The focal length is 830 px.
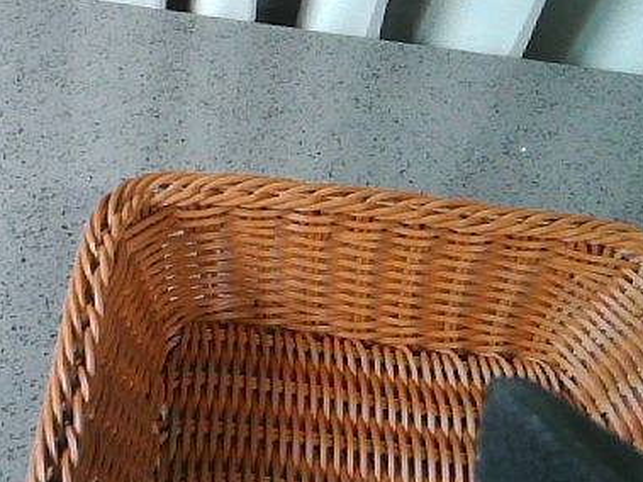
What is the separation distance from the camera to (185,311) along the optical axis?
344 millimetres

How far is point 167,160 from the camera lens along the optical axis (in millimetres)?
423

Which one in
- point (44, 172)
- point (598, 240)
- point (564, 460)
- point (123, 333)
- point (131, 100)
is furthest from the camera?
point (131, 100)

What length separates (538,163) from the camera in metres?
0.48

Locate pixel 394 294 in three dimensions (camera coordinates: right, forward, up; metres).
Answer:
(0.030, 0.351, -0.022)

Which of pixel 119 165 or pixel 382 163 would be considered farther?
pixel 382 163

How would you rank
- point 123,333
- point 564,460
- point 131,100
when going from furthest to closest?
1. point 131,100
2. point 123,333
3. point 564,460

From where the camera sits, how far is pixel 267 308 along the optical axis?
35.0cm

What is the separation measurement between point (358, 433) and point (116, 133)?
20.5cm

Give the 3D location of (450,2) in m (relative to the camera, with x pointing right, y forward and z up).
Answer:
(0.078, 0.521, 0.146)

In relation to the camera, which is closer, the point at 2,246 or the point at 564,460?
the point at 564,460

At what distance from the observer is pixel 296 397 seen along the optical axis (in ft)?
1.09

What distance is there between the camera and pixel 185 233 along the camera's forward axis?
0.33 m

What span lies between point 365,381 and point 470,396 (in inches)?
1.70

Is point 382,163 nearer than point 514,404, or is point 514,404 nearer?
point 514,404

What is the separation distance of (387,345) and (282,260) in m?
0.06

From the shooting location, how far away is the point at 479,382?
0.35 metres

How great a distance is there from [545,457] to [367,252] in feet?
0.80

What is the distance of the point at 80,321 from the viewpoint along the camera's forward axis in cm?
27.6

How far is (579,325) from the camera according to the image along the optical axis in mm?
361

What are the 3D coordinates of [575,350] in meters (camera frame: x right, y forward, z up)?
(0.105, 0.362, -0.045)

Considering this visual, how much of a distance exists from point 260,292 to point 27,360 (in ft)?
0.33

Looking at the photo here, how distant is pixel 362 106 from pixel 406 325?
0.548 feet
